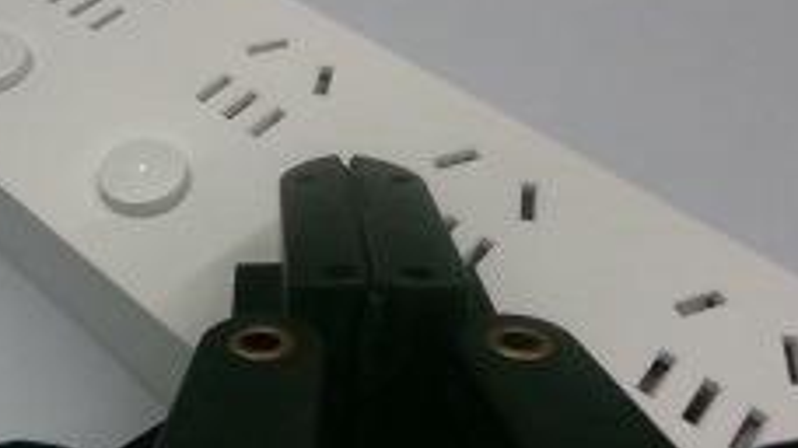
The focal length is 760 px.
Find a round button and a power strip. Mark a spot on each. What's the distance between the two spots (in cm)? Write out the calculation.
Round button: at (141, 176), depth: about 12.3 cm
Power strip: at (607, 243), depth: about 11.7 cm
Difference in the image plane: about 7.4 cm
Depth difference = 12.3 - 11.7 = 0.6 cm
Total distance = sqrt(difference in the image plane^2 + depth difference^2) = sqrt(7.4^2 + 0.6^2) = 7.4 cm
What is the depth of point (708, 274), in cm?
11.3
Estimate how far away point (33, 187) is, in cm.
12.4
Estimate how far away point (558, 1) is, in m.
0.200
